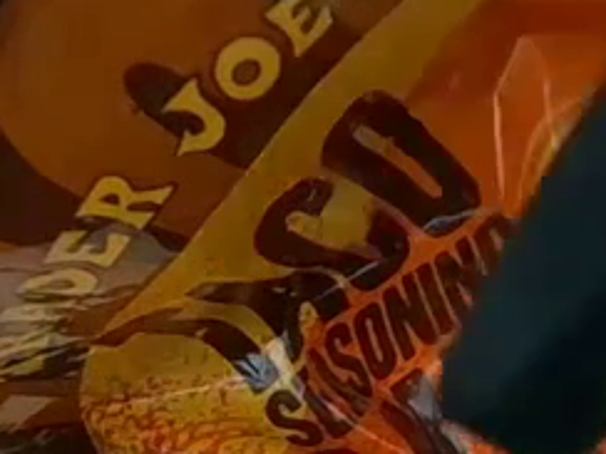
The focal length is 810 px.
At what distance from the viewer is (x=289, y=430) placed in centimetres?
8.5

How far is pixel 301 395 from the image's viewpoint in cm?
8.4

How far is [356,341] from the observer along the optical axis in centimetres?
8.0

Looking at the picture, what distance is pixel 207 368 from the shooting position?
8.9 cm

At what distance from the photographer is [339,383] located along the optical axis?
0.08m

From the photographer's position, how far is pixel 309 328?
0.08 m

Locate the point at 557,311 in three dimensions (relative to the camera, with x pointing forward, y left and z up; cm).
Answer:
(3.7, -1.2, -0.4)

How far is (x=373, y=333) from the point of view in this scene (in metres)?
0.08

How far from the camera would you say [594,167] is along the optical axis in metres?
0.04

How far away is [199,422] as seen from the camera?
0.09m
